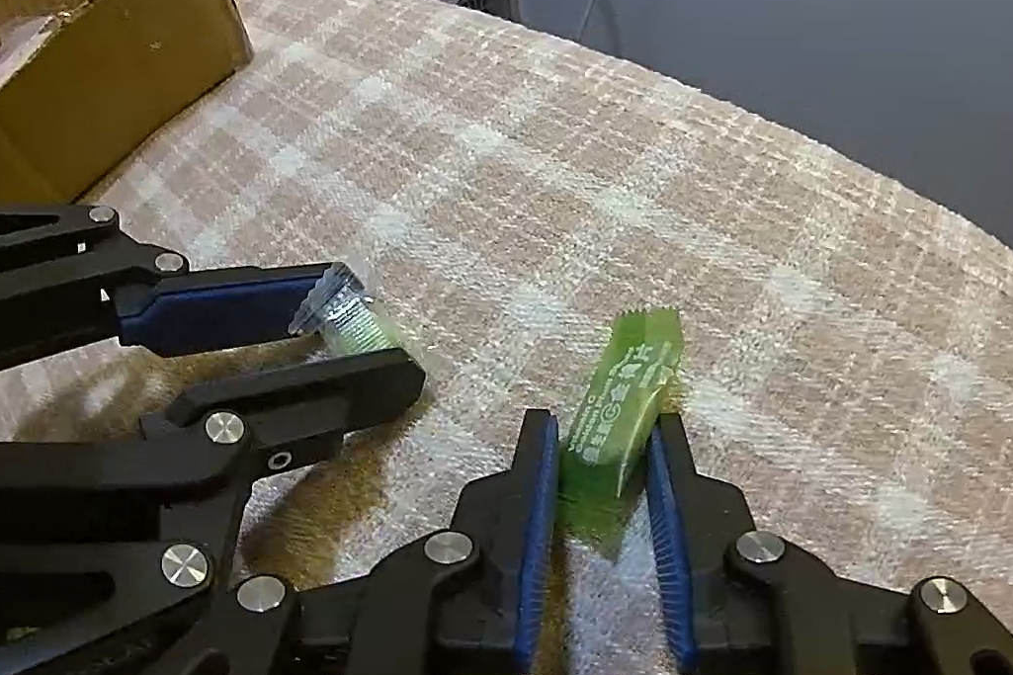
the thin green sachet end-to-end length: 5.4 centimeters
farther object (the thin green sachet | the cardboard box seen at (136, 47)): The cardboard box
